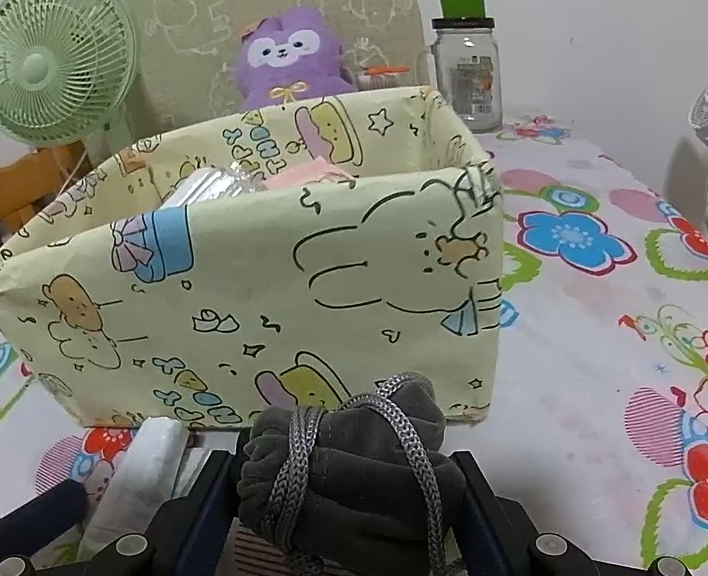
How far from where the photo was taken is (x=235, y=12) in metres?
0.51

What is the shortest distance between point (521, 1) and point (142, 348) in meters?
0.65

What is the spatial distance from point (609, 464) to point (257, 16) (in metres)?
0.63

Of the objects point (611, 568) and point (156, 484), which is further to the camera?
point (156, 484)

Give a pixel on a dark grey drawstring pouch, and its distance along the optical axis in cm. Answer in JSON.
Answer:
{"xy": [344, 481], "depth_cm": 9.1}

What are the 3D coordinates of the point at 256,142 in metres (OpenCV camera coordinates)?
(-0.056, -0.086, 0.238)

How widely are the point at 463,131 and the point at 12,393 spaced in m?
0.30

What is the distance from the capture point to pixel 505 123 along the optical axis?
49.8cm

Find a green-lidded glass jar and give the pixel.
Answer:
(467,61)

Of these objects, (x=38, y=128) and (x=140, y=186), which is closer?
(x=140, y=186)

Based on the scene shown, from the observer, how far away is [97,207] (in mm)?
205

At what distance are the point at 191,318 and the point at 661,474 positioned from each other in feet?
0.57

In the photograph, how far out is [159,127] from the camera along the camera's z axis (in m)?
0.60

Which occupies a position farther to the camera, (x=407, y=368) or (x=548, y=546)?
(x=407, y=368)

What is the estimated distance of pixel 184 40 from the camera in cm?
52.4

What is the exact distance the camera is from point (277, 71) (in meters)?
0.46

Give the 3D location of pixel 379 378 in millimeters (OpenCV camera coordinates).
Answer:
(8, 30, 140)

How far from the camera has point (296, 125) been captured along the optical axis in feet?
0.77

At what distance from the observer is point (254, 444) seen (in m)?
0.10

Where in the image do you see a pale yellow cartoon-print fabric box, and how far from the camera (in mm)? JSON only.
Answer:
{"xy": [275, 292], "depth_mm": 120}
